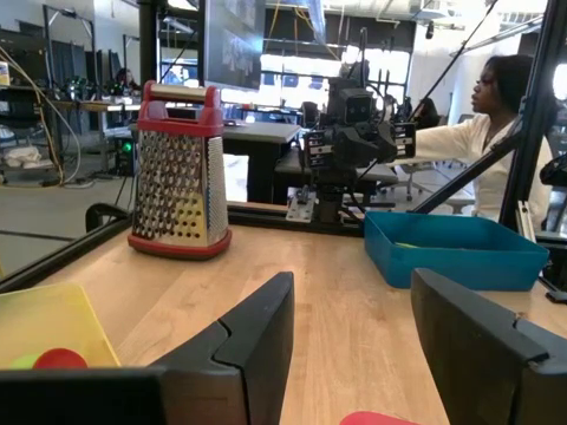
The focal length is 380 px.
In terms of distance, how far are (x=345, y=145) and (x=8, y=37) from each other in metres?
4.65

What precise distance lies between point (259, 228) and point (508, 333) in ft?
2.34

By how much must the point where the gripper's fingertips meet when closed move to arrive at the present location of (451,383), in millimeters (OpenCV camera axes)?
(17, 16, -29)

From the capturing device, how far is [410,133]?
59.9 centimetres

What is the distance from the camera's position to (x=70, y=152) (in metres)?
4.53

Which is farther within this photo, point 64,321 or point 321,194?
point 321,194

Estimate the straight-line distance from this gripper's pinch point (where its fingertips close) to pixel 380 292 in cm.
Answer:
45.4

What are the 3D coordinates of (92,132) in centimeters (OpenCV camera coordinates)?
(-223.2, -93.7, 467.1)

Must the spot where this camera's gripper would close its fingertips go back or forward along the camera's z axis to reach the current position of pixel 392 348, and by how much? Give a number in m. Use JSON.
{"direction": "forward", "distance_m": 0.303}

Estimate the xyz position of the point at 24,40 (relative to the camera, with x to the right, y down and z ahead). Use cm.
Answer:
(-256.8, -170.9, 400.2)

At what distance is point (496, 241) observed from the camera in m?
0.66

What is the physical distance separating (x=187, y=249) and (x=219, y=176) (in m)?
0.12

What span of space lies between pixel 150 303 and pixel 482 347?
46.6 cm

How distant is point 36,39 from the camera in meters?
4.05

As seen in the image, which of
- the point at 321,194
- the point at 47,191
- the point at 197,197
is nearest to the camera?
the point at 197,197

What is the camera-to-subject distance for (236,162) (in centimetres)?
114.6

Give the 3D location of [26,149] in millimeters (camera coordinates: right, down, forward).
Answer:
(-2746, -678, 4305)

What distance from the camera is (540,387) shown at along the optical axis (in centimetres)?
5.1

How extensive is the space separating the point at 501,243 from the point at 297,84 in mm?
4478

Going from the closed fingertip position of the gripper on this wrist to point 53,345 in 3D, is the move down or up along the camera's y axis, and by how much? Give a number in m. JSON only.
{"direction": "down", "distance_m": 0.104}

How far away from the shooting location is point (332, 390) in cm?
34.9

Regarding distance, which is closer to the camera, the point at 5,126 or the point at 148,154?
the point at 148,154

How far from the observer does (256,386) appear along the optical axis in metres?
0.07

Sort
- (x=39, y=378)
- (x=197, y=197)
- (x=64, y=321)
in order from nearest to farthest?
1. (x=39, y=378)
2. (x=64, y=321)
3. (x=197, y=197)

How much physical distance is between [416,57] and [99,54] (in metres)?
3.93

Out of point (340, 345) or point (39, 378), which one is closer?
point (39, 378)

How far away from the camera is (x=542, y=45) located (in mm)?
640
